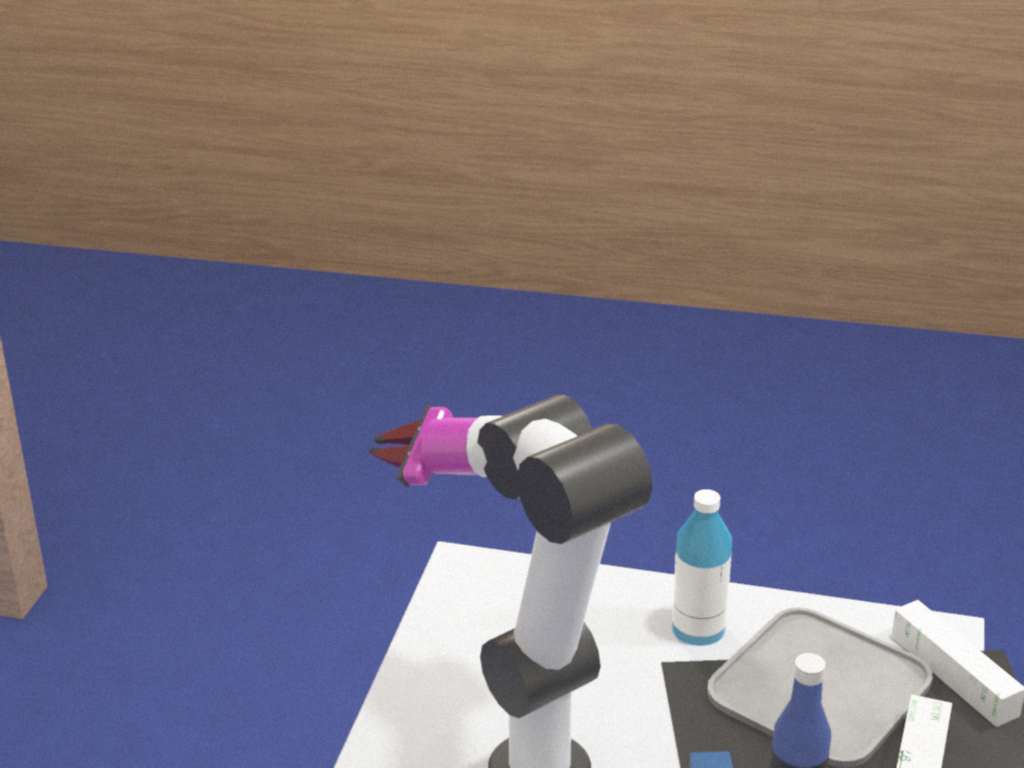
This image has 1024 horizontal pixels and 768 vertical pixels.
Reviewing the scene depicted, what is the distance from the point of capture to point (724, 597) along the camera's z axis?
6.827ft

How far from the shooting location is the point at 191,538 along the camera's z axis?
358.8 centimetres

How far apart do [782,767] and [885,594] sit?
170.6 centimetres

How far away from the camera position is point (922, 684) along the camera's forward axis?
2.035m

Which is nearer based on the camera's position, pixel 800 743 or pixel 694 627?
pixel 800 743

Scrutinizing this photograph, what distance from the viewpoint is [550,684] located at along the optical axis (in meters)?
1.761

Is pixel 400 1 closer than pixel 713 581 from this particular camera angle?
No

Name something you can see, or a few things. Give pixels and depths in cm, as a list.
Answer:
- bottle (803, 720): 174.3 cm

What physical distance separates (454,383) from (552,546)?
2.494 meters

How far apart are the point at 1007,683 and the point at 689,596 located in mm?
385

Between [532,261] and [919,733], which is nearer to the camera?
[919,733]

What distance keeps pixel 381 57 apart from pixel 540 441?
2.730 metres

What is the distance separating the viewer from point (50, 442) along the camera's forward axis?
153.84 inches

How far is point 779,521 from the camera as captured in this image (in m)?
3.628

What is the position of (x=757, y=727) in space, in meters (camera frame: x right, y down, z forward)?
(0.287, 0.401, 1.973)

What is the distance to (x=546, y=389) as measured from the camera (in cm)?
409.5

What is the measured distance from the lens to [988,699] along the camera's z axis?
77.73 inches

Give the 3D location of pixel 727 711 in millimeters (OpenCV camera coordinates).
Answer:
(255, 387, 1994)
